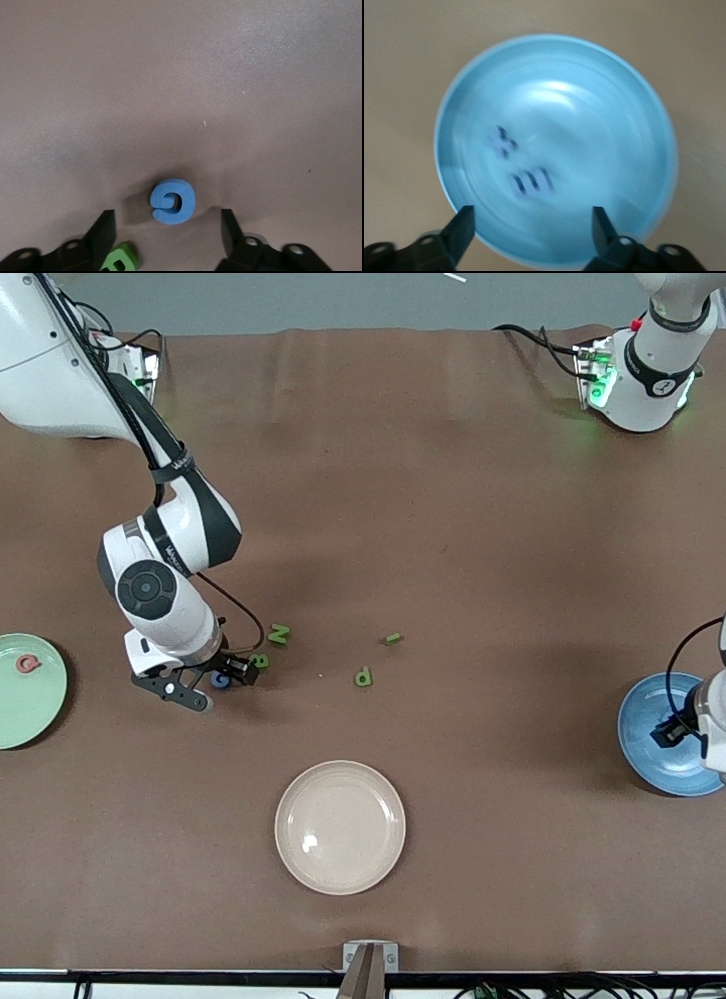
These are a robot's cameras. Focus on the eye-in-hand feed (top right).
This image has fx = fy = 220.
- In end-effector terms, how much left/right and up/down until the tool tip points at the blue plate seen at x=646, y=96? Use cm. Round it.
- 8 centimetres to the right / 9 centimetres up
